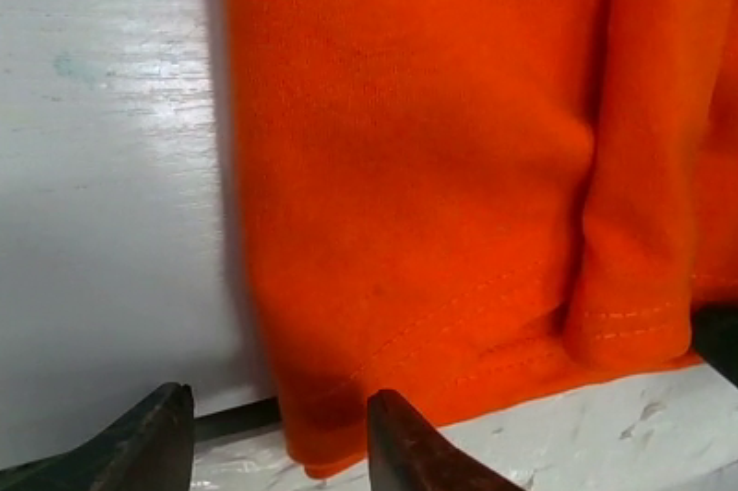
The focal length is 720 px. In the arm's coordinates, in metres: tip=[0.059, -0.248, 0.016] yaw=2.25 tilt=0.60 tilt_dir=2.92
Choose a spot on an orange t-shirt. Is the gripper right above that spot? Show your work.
Orange t-shirt: at (532, 98)
Going straight down, the gripper lands at: (277, 400)
Gap right in the image ≈ 0.058 m
Gap up in the image ≈ 0.056 m
Image right, in the arm's axes = (cos(yaw), sin(yaw)) = (cos(2.25), sin(2.25)) = (-0.628, 0.778)
Image up, in the arm's axes = (-sin(yaw), cos(yaw)) = (-0.778, -0.628)
Move = gap right · image right + gap up · image up = 0.058 · (-0.628, 0.778) + 0.056 · (-0.778, -0.628) = (-0.080, 0.010) m
Target = tip + move = (0.059, -0.248) + (-0.080, 0.010) = (-0.021, -0.238) m
Length of the move = √((-0.080)² + 0.010²) = 0.081 m
Lined up (within 0.02 m)? 0.081 ≥ 0.02, so no
